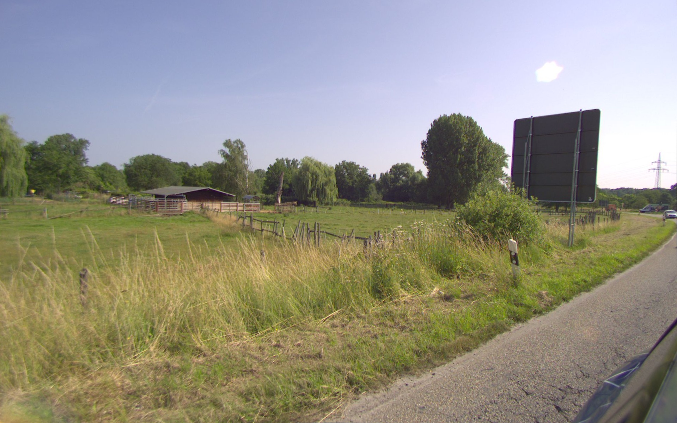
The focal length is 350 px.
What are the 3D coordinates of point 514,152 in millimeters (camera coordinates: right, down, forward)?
(7908, -2331, 15368)

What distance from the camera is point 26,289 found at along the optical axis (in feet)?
32.5

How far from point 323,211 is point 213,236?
48097 millimetres

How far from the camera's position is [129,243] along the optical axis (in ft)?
67.5

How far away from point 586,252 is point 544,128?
5312 millimetres

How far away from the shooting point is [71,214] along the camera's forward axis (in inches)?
1581

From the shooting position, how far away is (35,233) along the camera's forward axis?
24725 mm

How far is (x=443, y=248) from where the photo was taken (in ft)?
28.1

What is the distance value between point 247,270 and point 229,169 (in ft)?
212

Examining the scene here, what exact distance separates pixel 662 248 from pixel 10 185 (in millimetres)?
62916

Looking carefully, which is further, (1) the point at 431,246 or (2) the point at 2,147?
(2) the point at 2,147

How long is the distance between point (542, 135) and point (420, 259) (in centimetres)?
1052

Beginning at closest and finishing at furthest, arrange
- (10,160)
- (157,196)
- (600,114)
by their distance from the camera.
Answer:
1. (600,114)
2. (10,160)
3. (157,196)

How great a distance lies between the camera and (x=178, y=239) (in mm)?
21946

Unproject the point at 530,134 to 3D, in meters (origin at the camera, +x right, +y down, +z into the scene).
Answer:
(8.37, -2.98, 14.87)

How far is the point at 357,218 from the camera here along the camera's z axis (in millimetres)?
57234

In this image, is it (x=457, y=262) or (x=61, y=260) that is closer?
(x=457, y=262)

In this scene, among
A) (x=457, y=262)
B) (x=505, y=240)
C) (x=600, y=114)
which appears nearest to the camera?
(x=457, y=262)

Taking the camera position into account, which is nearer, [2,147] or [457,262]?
[457,262]

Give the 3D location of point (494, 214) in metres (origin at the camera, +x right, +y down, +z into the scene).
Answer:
(5.17, 0.22, 11.25)

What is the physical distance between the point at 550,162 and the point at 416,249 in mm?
9702

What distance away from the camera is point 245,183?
77.1 meters

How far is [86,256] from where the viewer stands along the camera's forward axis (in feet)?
53.0
